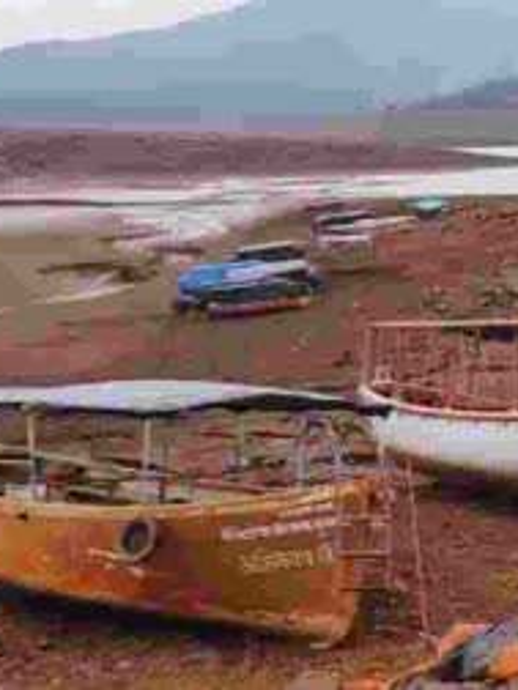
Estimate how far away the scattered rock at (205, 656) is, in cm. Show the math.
Opposite edges: (182, 658), (222, 658)
Real span ≈ 32.6 cm
Apparent span = 222 − 182 = 40 px
Focal length ≈ 1860 px
Depth = focal length × real span ÷ apparent span = 1860 × 32.6 ÷ 40 = 1515.9 cm
